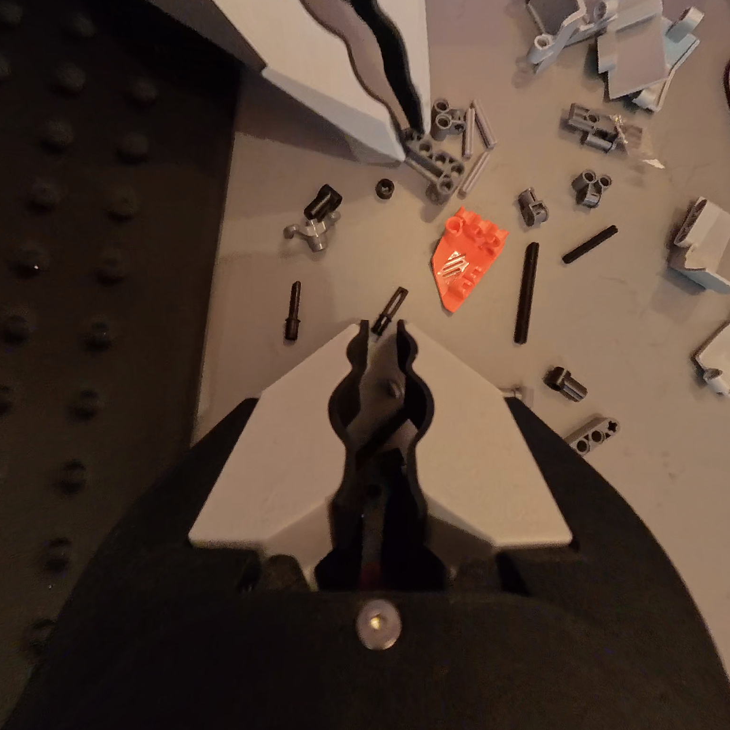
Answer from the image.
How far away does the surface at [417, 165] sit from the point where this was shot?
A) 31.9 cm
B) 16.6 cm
B)
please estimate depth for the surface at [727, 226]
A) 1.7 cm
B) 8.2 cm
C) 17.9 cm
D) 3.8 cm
C)
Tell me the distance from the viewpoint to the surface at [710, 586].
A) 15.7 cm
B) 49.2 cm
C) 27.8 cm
A)
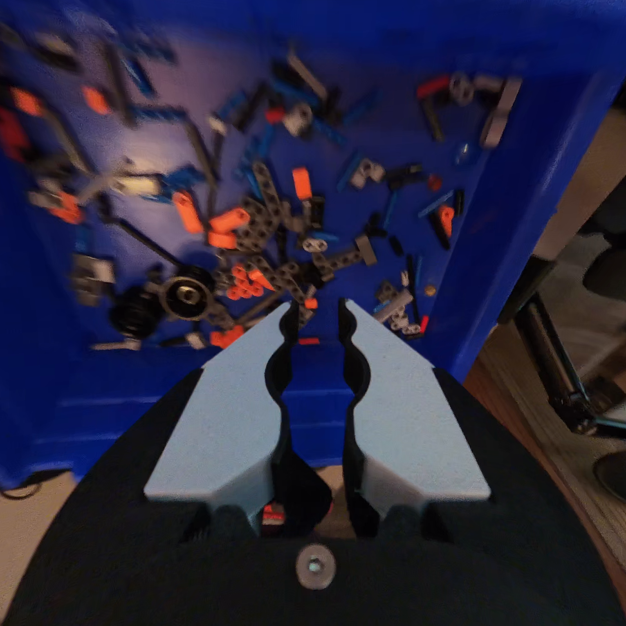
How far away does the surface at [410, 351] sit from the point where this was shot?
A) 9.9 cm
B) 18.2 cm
A)
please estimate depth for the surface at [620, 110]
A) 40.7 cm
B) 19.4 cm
B)
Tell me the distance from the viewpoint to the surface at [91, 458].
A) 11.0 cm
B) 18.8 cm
B)
